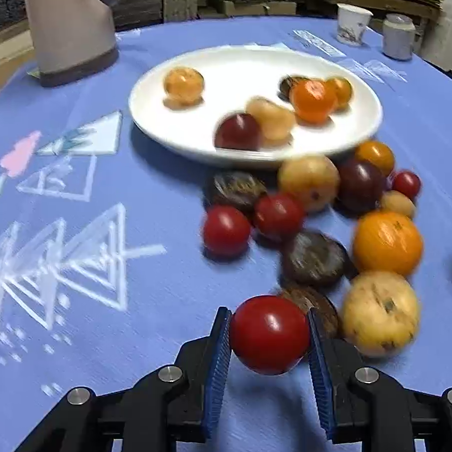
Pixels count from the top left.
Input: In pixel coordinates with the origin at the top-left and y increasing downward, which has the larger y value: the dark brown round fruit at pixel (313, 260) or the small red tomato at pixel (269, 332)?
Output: the small red tomato
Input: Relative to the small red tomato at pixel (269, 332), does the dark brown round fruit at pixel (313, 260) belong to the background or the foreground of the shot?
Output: the background
